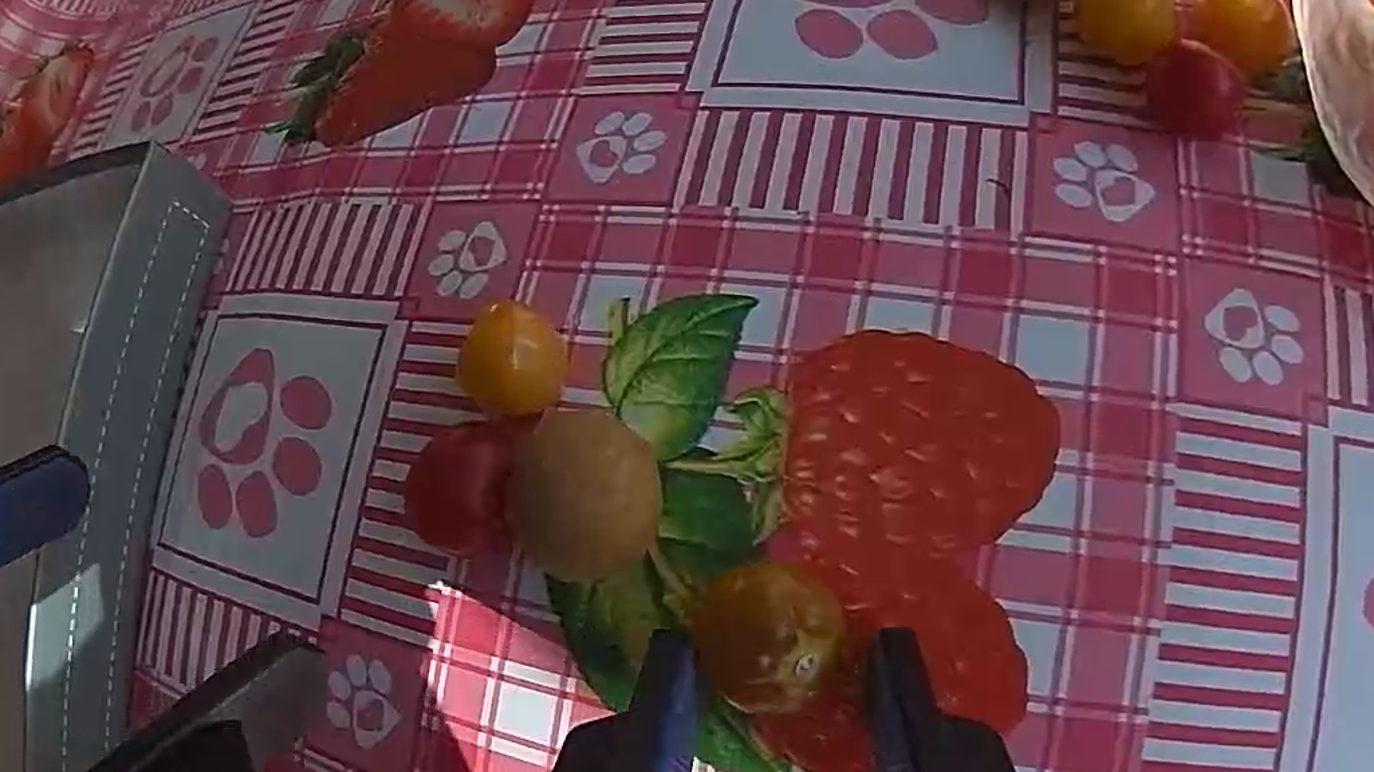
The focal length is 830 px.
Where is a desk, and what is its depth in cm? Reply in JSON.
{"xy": [1136, 366], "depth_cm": 13.3}
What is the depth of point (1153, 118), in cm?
14.4
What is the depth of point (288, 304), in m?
0.173
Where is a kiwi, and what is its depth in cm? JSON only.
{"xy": [586, 493], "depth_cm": 12.4}
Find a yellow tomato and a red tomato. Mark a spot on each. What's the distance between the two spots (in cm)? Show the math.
Yellow tomato: pixel (512, 359), depth ≈ 13.8 cm
Red tomato: pixel (461, 487), depth ≈ 13.3 cm
Gap in the image plane ≈ 2.3 cm
Depth gap = 13.8 - 13.3 = 0.5 cm
Total distance = √(gap in the image plane² + depth gap²) = √(2.3² + 0.5²) = 2.4 cm
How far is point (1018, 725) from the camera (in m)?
0.123
